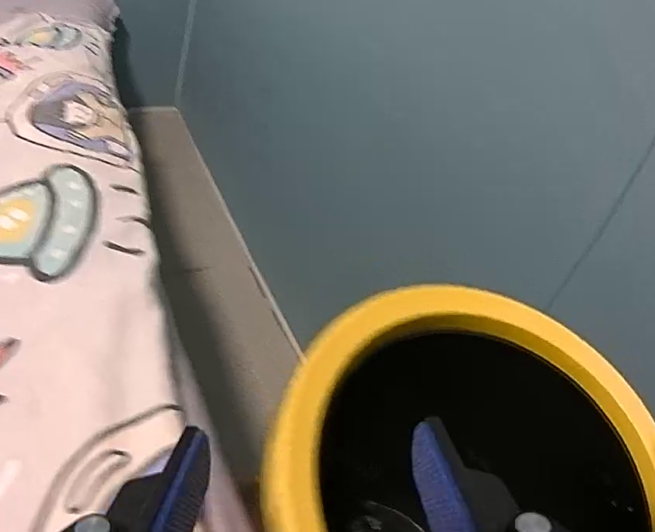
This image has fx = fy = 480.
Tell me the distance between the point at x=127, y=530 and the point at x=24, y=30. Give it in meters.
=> 0.958 meters
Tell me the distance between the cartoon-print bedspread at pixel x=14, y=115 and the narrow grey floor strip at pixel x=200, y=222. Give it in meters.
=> 0.714 meters
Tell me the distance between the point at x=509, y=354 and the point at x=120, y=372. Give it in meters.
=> 0.261 meters
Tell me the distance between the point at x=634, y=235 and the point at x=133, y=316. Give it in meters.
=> 0.402 meters
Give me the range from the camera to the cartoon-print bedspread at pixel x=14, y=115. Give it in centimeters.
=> 46.6 centimeters
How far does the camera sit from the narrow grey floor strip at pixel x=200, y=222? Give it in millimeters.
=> 1174 millimeters
